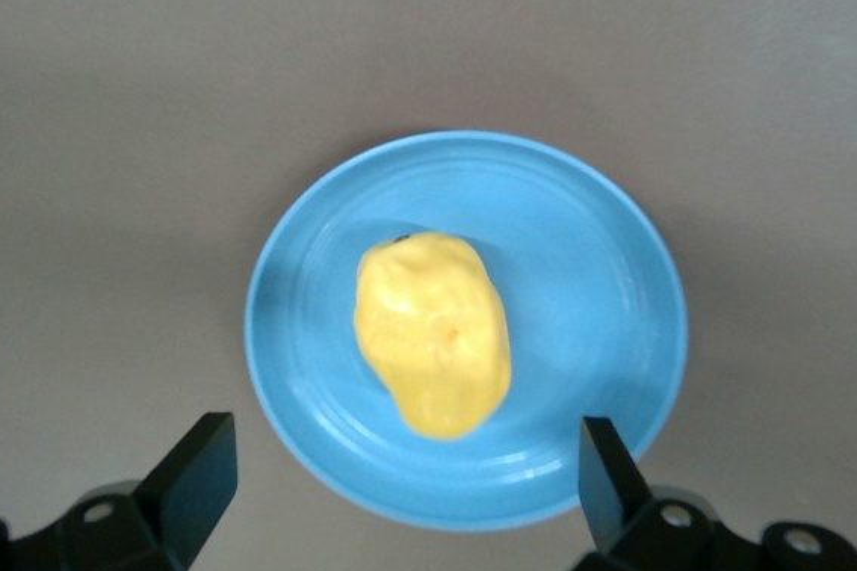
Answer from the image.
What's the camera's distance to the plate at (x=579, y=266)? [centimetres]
Around 26.8 centimetres.

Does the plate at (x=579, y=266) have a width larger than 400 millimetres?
no

